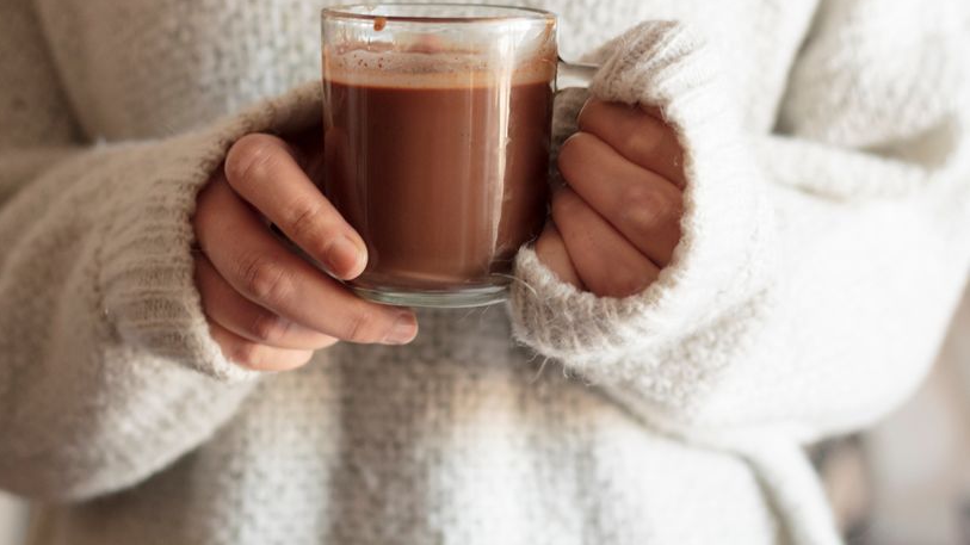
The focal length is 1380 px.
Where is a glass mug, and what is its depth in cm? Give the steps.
Position in the image: (440, 142)
Endpoints: (438, 307), (440, 4)
Size in pixels = sqrt((440 - 438)**2 + (307 - 4)**2) = 303 px
Physical size ~ 9.8 cm
Depth = focal length * physical size / size in pixels = 1380 * 9.8 / 303 = 44.6 cm
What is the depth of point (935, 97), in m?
0.579
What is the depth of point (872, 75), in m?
0.583
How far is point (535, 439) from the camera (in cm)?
58.2
